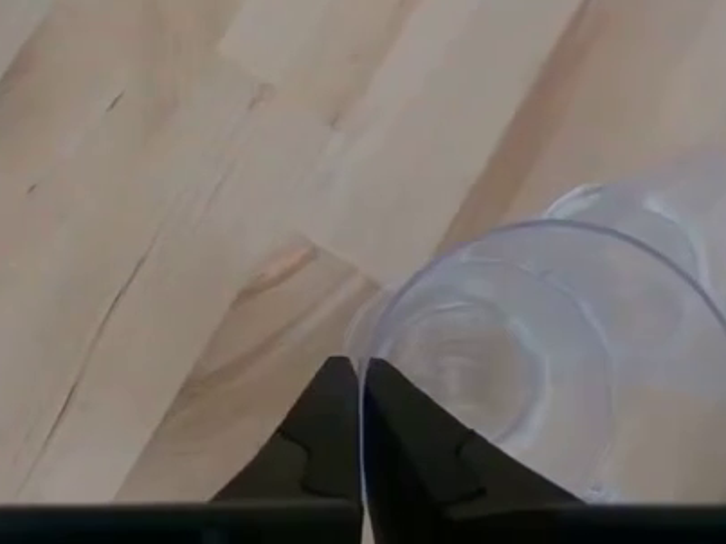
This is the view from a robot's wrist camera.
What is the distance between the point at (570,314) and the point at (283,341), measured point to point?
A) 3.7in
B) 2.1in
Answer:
A) 3.7in
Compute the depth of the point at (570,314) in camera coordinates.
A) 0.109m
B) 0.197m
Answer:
B) 0.197m
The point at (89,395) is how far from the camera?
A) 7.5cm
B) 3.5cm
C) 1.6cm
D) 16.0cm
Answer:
D) 16.0cm
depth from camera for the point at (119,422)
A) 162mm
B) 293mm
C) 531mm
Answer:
A) 162mm
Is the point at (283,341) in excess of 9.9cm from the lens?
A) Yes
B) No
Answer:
A) Yes
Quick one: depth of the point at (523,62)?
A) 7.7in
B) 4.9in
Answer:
A) 7.7in
